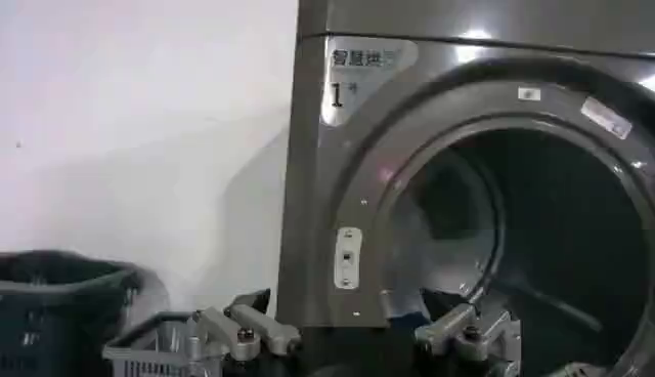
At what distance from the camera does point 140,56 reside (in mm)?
367

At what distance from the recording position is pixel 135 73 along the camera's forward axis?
1.200 feet

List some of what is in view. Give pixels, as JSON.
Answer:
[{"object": "dryer", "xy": [317, 206]}]
